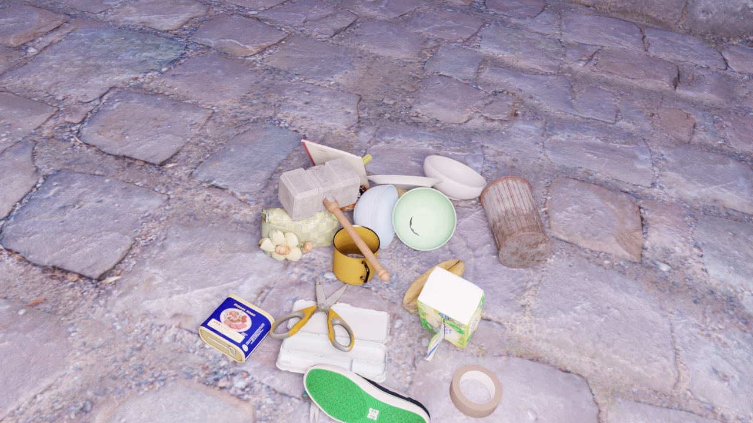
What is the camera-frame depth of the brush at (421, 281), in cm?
118.3
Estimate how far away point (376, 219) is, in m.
1.225
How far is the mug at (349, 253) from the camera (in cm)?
118.0
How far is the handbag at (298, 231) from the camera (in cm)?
120.7
